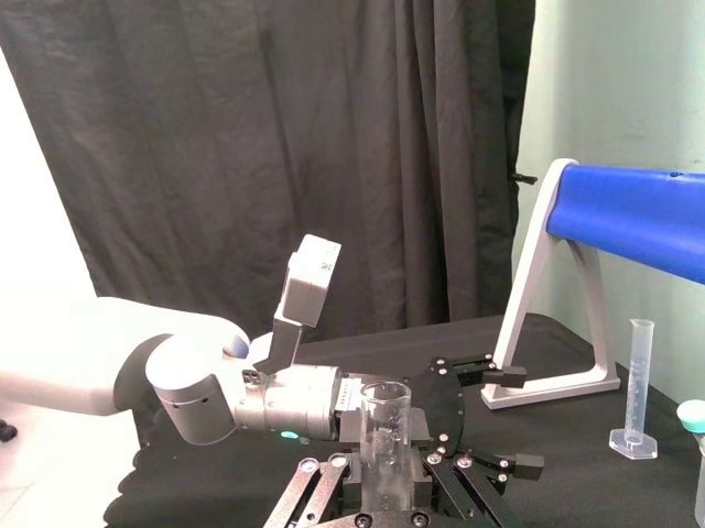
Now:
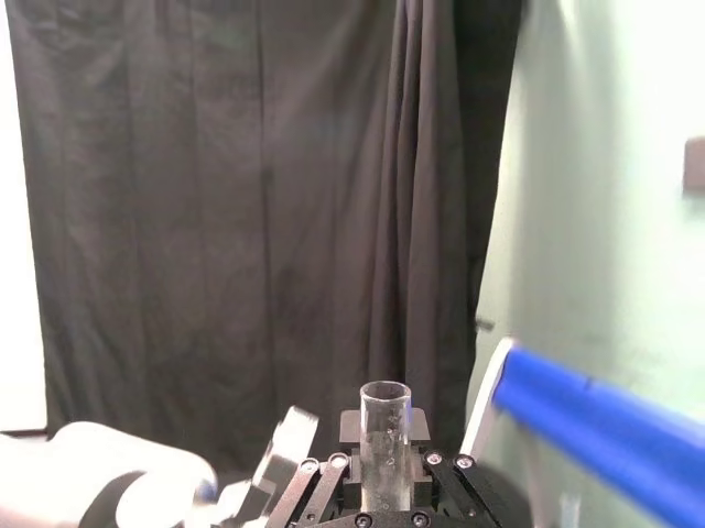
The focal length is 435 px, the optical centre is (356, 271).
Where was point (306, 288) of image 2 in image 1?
[329, 165]
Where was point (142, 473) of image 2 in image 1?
[170, 335]
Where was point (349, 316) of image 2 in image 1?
[378, 187]
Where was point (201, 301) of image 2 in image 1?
[223, 194]
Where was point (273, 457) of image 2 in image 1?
[290, 282]
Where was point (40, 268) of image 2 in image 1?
[58, 182]
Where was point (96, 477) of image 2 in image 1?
[123, 344]
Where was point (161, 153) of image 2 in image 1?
[147, 33]
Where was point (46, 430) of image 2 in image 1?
hidden
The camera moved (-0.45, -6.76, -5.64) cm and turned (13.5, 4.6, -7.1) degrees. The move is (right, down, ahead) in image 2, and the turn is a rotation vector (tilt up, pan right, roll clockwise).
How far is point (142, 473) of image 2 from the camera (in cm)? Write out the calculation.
In image 1: (170, 335)
Lens distortion: small
Corrected for the turn = (170, 335) rotated by (-13.5, -4.6, 7.1) degrees = (100, 421)
Shift in y = 421 - 473 = -52 px
Pixels from centre = 421 - 271 = 150 px
Depth = (focal length * move down - pixels from centre * move ahead) / shift = (435 * (-6.76) - 150 * (-5.64)) / (-52) = (-2940.6 - (-846)) / (-52) = -2094.6 / (-52) = 40.3 cm
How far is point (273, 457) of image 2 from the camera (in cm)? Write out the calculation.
In image 1: (290, 282)
Lens distortion: small
Corrected for the turn = (290, 282) rotated by (-13.5, -4.6, 7.1) degrees = (243, 377)
Shift in y = 377 - 457 = -80 px
Pixels from centre = 377 - 271 = 106 px
Depth = (focal length * move down - pixels from centre * move ahead) / shift = (435 * (-6.76) - 106 * (-5.64)) / (-80) = (-2940.6 - (-597.84)) / (-80) = -2342.76 / (-80) = 29.3 cm
